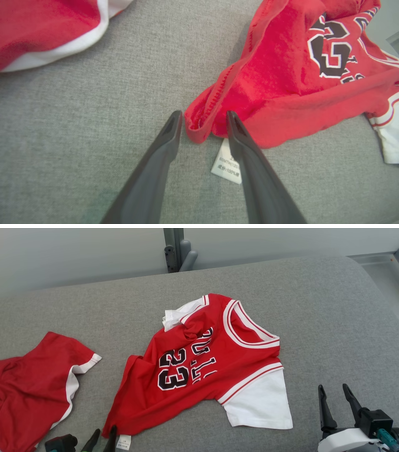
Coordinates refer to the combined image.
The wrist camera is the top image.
Operator: Pixel x=104, y=162 — depth?
[a] 89 mm
[b] 53 mm
Robot: a
Operator: How far is pixel x=96, y=84 from pixel x=104, y=162?
[a] 19 mm
[b] 50 mm
[c] 31 mm
Robot: b
Operator: How far off is pixel x=146, y=40 from pixel x=348, y=8?
[a] 502 mm
[b] 254 mm
Robot: b
Operator: If you measured straight from pixel x=181, y=155 to pixel x=184, y=99 with a ruler, what would you get?
[a] 5 mm
[b] 10 mm
[c] 41 mm
[d] 20 mm
Robot: c
Operator: depth of pixel x=184, y=99
[a] 68 mm
[b] 116 mm
[c] 40 mm
Robot: b
Operator: Could you check which is nearer to the camera, pixel x=96, y=84 or pixel x=348, y=8?
[a] pixel x=348, y=8
[b] pixel x=96, y=84
Robot: b
